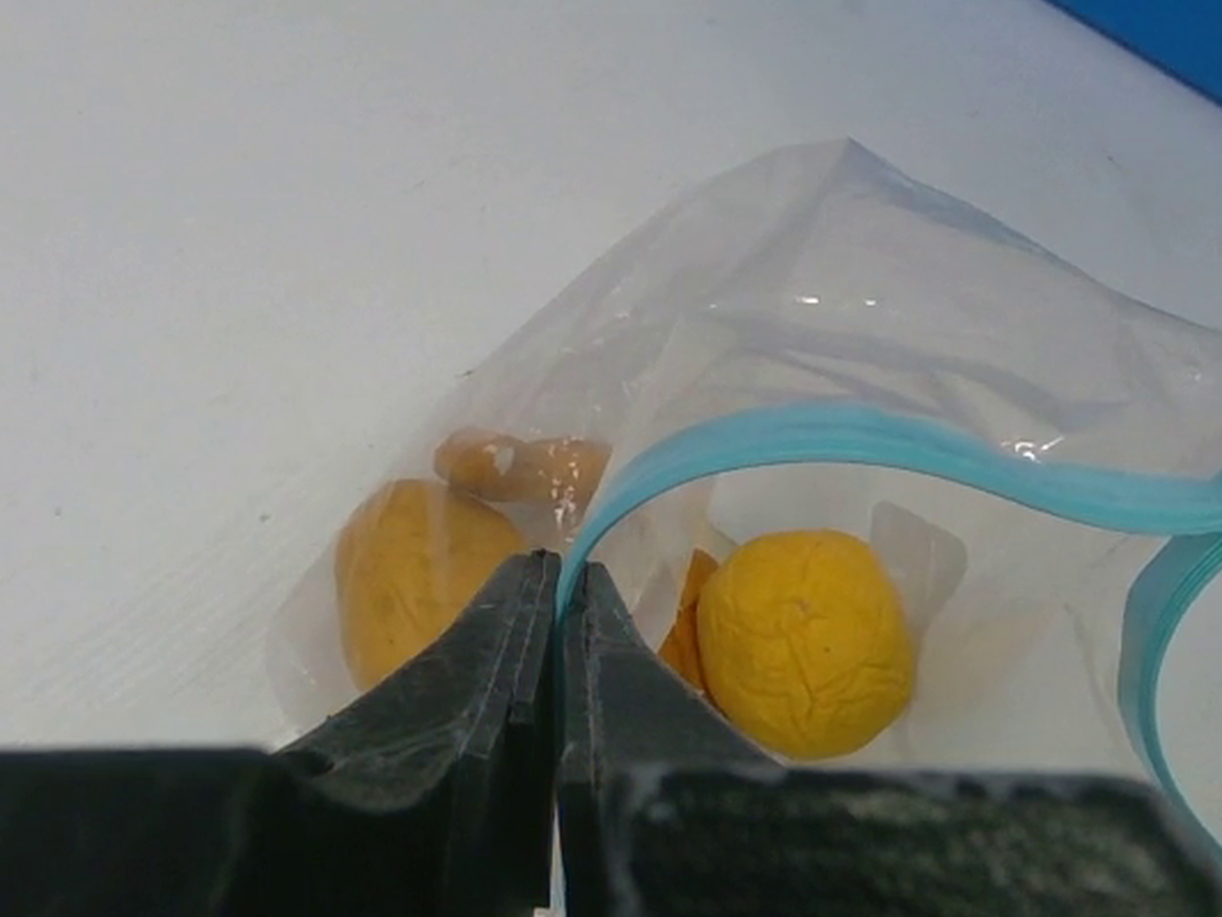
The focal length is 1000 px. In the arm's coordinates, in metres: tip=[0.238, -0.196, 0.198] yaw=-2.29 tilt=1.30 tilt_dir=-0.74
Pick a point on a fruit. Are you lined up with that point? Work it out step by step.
Fruit: at (801, 620)
Where the gripper would land if lowered vertically: (531, 748)
Gap right in the image ~ 0.066 m
Gap up in the image ~ 0.022 m
Image right, in the arm's axes = (cos(yaw), sin(yaw)) = (cos(-2.29), sin(-2.29)) = (-0.659, -0.752)
Image up, in the arm's axes = (-sin(yaw), cos(yaw)) = (0.752, -0.659)
Move = gap right * image right + gap up * image up = 0.066 * (-0.659, -0.752) + 0.022 * (0.752, -0.659) = (-0.027, -0.064) m
New position = tip + move = (0.238, -0.196) + (-0.027, -0.064) = (0.211, -0.260) m
Length of the move = sqrt((-0.027)**2 + (-0.064)**2) = 0.069 m
Lined up (within 0.02 m)? 0.069 >= 0.02, so no
